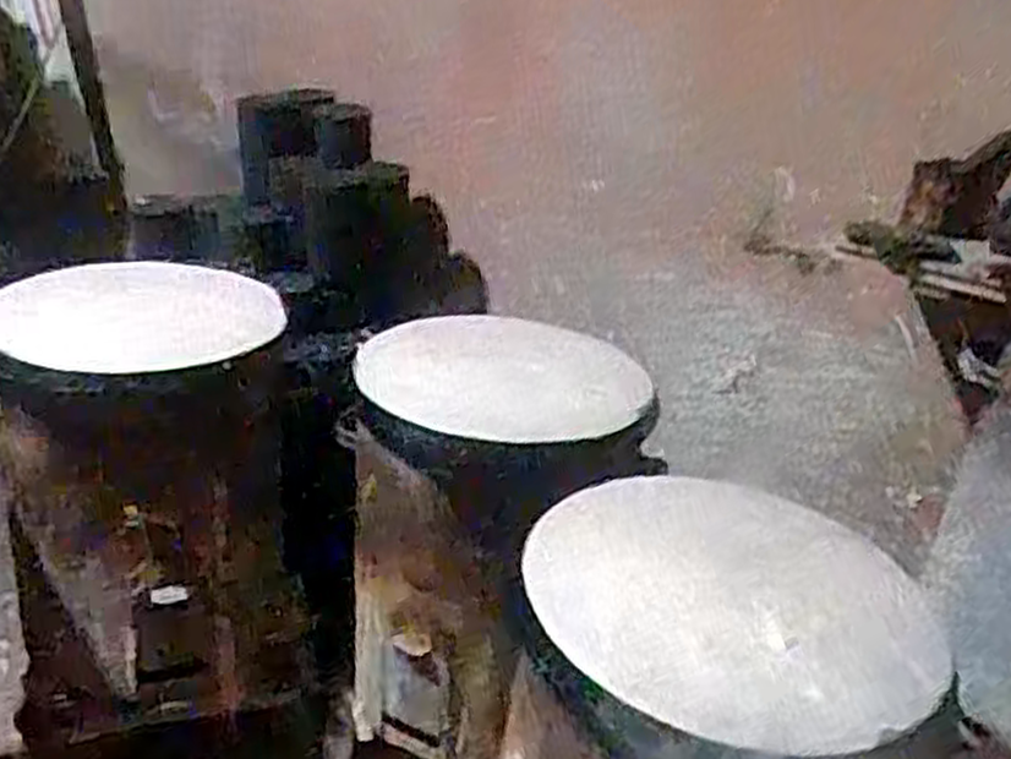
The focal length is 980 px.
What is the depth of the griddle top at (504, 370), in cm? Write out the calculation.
Edge pixels: (353, 359), (656, 396)
Real span ≈ 38.3 cm
Span in pixels = √((656 - 353)² + (396 - 359)²) = 305 px
Depth = focal length × real span / span in pixels = 980 × 38.3 / 305 = 123.1 cm
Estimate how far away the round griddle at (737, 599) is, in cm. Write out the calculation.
Edge pixels: (532, 530), (941, 705)
Real span ≈ 41.1 cm
Span in pixels = √((941 - 532)² + (705 - 530)²) = 445 px
Depth = focal length × real span / span in pixels = 980 × 41.1 / 445 = 90.5 cm
